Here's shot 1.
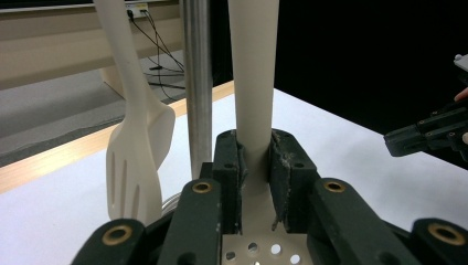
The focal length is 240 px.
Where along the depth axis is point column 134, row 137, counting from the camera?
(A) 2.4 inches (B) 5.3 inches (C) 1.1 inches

B

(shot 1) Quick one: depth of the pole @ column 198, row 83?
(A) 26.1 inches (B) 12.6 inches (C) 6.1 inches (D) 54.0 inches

C

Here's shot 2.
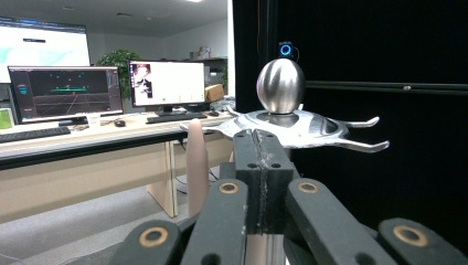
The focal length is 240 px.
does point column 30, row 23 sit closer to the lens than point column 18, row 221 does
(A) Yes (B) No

B

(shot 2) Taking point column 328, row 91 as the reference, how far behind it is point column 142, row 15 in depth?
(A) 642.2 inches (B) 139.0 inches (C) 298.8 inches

B

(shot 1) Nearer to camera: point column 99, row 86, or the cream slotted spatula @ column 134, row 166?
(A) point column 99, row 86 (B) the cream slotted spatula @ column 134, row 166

B

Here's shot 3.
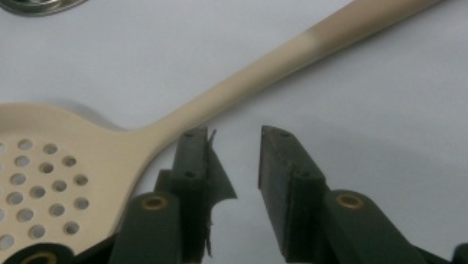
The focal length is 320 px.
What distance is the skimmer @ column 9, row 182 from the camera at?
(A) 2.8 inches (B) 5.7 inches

B

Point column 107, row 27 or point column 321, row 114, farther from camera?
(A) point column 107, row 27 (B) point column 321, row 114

A

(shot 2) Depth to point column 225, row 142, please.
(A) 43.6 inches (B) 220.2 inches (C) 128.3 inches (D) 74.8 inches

D

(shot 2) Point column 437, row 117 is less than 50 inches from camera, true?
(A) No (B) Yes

B

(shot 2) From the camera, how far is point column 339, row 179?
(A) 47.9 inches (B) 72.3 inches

A

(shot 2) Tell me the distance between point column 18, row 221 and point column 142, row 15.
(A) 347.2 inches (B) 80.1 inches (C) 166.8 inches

C

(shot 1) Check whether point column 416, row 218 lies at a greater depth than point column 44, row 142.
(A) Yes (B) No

B

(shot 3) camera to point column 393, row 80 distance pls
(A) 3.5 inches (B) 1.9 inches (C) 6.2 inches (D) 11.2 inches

C

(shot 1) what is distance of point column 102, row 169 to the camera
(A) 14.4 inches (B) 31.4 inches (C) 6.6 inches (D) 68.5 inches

A

